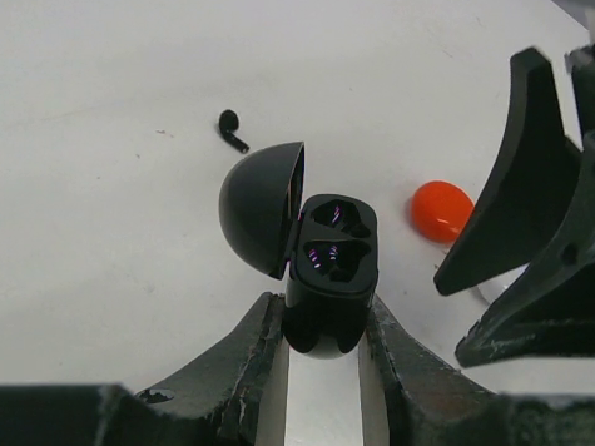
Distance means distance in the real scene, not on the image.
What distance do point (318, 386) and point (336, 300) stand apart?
17.0cm

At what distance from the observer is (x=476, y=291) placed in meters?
0.33

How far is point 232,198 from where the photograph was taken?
0.11m

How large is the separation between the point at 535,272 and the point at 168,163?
233mm

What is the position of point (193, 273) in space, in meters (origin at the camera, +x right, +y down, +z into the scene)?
(-0.059, 0.029, 0.282)

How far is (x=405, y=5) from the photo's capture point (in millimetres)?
546

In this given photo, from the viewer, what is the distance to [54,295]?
254mm

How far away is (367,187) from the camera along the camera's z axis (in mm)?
360

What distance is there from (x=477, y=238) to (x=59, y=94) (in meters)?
0.28

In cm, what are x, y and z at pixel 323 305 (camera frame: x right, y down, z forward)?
(0.6, 1.8, 10.6)

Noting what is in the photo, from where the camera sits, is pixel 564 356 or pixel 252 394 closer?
pixel 252 394

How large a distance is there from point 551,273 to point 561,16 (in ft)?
2.05

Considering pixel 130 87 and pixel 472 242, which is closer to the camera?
pixel 472 242

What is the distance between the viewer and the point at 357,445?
0.806 ft

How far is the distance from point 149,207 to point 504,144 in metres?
0.20

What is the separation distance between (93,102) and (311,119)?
156mm

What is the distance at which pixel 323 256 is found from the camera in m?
0.11

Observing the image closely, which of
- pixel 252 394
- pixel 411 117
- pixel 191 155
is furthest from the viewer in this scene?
pixel 411 117

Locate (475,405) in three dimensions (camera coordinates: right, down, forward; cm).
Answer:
(2.4, 2.5, 6.4)

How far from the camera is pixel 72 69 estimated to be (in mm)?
353

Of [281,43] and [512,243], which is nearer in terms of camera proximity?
[512,243]

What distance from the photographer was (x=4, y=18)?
1.199 feet

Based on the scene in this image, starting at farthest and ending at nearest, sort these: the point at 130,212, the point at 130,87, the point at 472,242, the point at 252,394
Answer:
the point at 130,87
the point at 130,212
the point at 472,242
the point at 252,394
